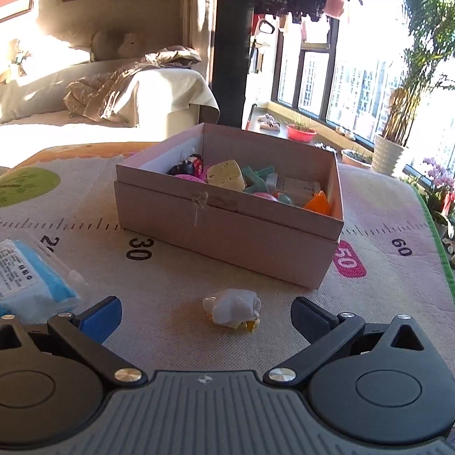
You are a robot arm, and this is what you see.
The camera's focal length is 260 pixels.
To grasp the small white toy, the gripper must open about 2.6 cm.
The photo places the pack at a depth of 13.5 cm.
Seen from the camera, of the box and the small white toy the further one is the box.
